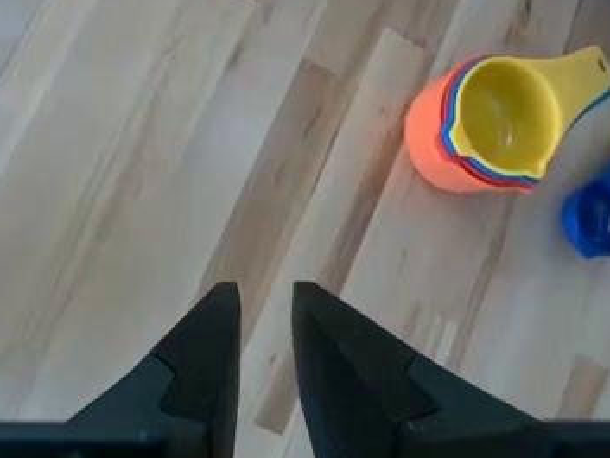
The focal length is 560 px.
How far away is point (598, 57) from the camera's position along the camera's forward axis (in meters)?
0.385

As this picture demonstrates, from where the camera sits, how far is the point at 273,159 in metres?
0.365

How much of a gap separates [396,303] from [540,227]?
12.7 centimetres

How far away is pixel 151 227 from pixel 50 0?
0.153 meters

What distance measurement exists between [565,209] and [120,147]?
0.314 meters

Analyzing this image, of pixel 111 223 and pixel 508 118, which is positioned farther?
pixel 508 118

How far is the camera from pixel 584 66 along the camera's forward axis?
37.7 cm

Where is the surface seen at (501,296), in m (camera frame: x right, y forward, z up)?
(0.135, 0.417, -0.047)

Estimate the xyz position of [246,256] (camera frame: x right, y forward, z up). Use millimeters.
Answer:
(-38, 354, -17)

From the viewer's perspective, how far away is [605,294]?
447 millimetres

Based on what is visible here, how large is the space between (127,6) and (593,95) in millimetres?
300

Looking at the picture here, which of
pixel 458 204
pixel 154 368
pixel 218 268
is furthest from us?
pixel 458 204

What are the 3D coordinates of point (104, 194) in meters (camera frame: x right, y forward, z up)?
(-0.122, 0.326, 0.021)

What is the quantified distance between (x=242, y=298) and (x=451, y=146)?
0.155 metres

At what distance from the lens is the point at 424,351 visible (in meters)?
0.393

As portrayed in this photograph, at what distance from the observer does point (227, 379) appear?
7.0 centimetres

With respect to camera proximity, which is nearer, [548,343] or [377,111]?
[377,111]

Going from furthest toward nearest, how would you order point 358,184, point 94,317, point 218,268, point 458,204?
point 458,204 → point 358,184 → point 218,268 → point 94,317

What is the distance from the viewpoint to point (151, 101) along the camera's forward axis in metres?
0.339

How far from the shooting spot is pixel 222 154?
0.353 metres

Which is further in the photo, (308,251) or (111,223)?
(308,251)

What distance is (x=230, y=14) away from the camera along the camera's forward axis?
362 mm

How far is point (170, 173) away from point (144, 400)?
29.3 cm
